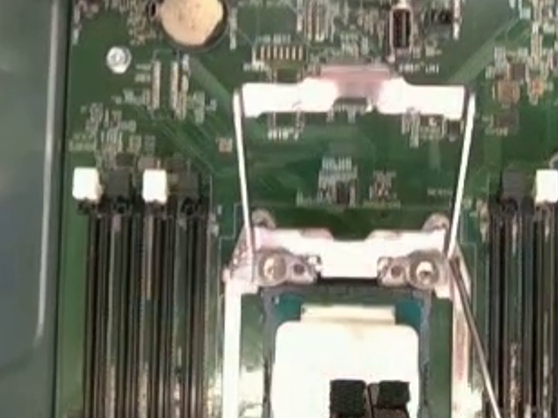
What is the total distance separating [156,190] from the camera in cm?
21.2

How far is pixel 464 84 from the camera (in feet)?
0.722

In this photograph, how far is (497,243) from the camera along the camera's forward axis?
0.220m

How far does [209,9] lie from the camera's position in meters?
0.220

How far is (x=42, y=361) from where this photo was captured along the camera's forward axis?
0.229 meters

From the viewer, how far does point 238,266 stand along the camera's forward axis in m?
0.226

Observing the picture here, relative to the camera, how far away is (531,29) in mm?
219

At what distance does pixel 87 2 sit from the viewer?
0.752ft

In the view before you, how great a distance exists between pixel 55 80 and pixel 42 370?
89 millimetres

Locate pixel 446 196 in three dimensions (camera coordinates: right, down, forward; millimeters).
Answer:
(52, -4, 223)

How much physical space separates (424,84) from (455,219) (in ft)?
0.143

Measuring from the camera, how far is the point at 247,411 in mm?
228

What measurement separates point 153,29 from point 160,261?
0.073 meters

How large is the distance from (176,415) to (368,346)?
0.208ft

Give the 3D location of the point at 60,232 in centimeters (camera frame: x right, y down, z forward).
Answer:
(-6.8, 0.7, 23.2)

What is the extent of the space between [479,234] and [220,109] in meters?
0.090

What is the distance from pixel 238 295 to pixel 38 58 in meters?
0.093

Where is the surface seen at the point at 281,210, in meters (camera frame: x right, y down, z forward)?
(0.001, 0.000, 0.227)
